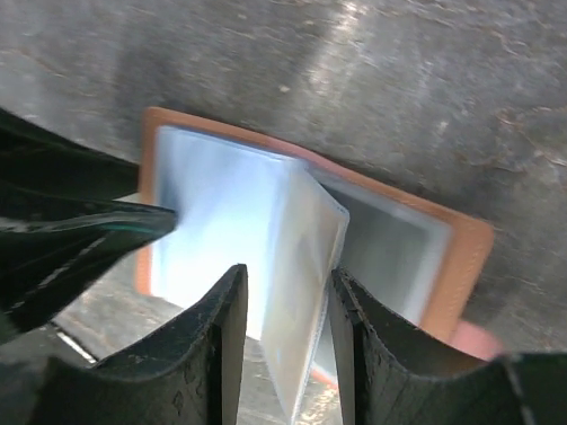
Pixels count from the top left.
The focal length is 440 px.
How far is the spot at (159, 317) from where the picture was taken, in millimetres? 258 mm
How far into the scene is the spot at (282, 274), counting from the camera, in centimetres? 19.4 cm
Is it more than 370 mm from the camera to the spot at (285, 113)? no
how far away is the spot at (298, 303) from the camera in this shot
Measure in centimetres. 17.7 cm
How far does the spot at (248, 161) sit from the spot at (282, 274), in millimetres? 52 mm
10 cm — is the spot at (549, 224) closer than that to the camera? no
